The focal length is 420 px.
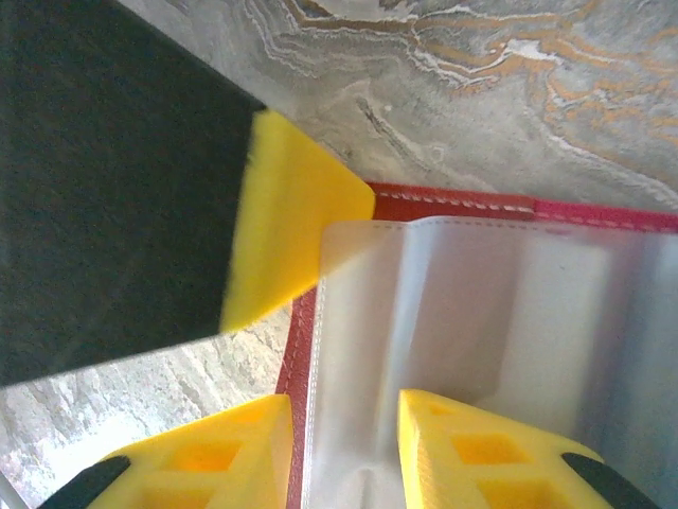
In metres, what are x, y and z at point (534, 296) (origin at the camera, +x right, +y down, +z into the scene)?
(0.040, 0.009, 0.085)

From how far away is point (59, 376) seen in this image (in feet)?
0.633

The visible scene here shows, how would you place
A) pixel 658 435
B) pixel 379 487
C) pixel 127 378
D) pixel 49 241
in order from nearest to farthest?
1. pixel 49 241
2. pixel 658 435
3. pixel 379 487
4. pixel 127 378

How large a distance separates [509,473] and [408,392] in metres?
0.030

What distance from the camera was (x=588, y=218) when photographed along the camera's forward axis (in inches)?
3.18

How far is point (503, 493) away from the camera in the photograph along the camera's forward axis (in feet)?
0.195

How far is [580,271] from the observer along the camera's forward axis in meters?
0.081

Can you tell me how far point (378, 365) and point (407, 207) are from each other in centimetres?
3.9

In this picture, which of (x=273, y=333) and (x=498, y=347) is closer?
(x=498, y=347)

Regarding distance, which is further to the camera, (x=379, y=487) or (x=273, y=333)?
(x=273, y=333)

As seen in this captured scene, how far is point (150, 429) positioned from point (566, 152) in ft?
0.554

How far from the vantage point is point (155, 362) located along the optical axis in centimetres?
15.6

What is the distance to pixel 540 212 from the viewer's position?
0.085m

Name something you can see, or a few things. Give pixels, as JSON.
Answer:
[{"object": "pale clear inner sleeve", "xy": [445, 308]}]

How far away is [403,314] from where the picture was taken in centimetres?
9.7

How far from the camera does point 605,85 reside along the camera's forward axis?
0.260 feet

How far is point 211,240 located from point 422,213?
0.178 ft

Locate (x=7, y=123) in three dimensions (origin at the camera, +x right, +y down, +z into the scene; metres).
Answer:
(-0.039, -0.015, 0.048)
